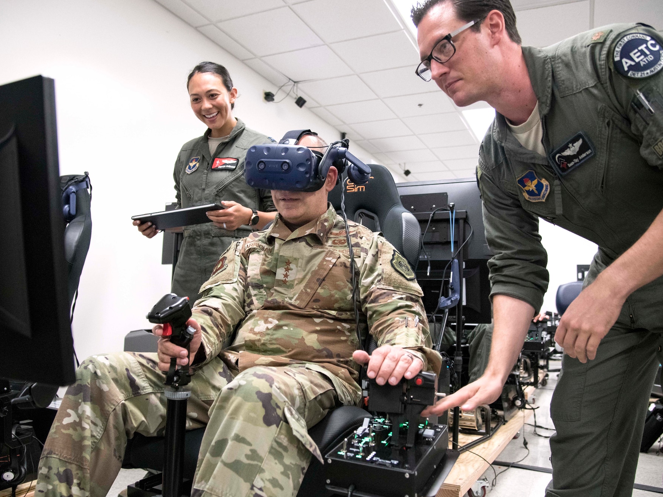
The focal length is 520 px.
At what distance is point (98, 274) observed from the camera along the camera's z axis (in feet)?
10.4

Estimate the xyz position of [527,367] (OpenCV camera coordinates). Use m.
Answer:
(1.38, 0.84, 3.68)

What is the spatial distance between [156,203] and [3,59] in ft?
4.16

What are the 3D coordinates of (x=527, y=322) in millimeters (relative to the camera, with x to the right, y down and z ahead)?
(441, 167, 1177)

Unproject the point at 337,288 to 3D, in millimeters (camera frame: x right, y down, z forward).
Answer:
(17, 114, 1487)

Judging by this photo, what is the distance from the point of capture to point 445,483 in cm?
168

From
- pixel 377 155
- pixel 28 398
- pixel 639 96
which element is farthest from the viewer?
pixel 377 155

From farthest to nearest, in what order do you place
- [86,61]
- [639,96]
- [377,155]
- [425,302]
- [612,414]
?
[377,155] → [86,61] → [425,302] → [612,414] → [639,96]

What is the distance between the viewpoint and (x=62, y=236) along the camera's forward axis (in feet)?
1.69

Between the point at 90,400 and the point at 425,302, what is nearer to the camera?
the point at 90,400

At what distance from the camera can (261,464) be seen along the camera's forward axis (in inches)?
38.1

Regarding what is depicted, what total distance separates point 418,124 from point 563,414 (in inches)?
210

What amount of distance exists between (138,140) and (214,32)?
3.87 ft

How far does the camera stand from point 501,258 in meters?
1.28

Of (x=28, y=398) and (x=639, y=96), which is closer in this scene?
(x=639, y=96)

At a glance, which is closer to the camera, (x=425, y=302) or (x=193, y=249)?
(x=193, y=249)

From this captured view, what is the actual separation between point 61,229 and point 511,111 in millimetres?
964

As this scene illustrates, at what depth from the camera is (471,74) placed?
111 centimetres

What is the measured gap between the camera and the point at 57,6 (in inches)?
116

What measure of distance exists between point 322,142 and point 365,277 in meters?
0.48

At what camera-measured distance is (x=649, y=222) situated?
1.07 m

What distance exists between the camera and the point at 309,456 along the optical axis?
3.40ft

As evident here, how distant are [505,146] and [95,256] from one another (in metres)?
2.69
